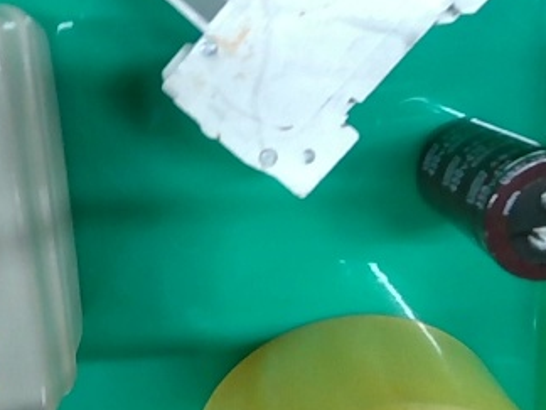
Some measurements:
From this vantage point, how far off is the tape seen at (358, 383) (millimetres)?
175 mm or so.
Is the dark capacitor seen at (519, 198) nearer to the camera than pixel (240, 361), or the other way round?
I'd say the dark capacitor seen at (519, 198).
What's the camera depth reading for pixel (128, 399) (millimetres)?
Roughly 207 mm.
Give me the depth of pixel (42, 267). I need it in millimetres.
The camera is 148 mm from pixel (42, 267).
